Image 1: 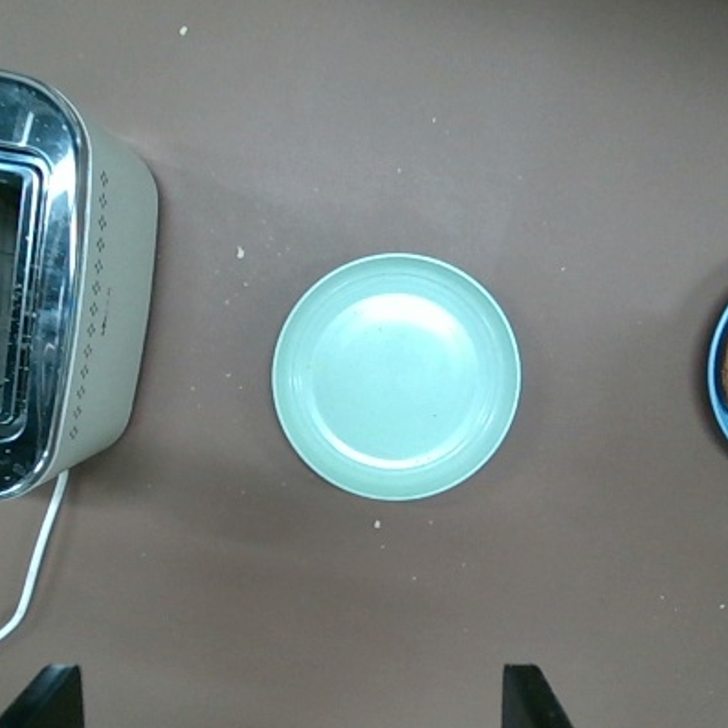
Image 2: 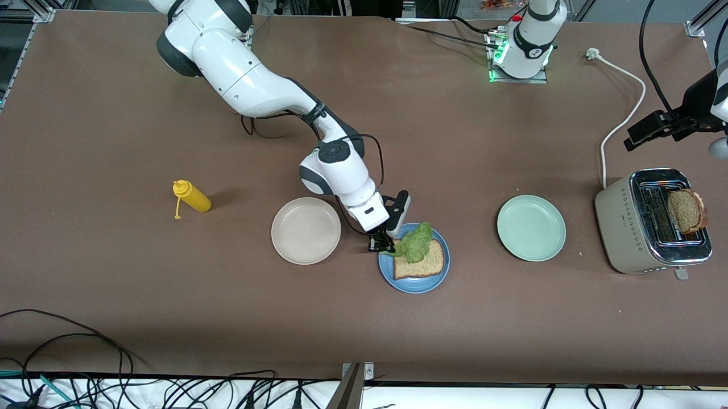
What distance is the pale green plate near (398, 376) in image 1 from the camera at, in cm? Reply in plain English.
The depth is 58.6 cm.
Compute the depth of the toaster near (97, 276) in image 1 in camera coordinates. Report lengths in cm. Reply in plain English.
The camera is 43.8 cm from the toaster near (97, 276) in image 1.
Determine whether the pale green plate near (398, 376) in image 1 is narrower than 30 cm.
Yes.
